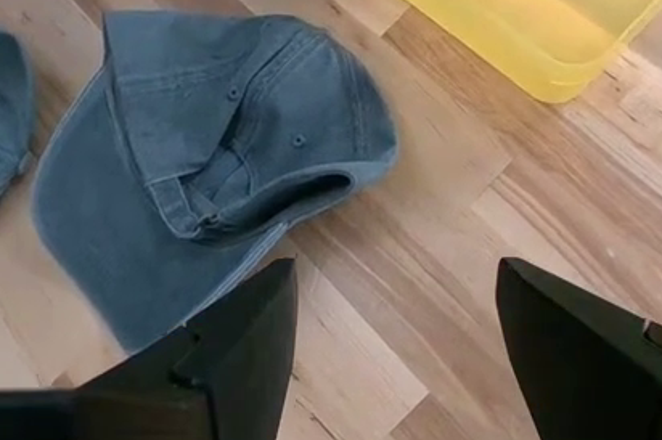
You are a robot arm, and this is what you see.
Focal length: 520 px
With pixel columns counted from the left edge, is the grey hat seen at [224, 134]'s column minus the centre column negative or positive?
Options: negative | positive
negative
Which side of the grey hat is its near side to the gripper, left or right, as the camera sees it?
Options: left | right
right
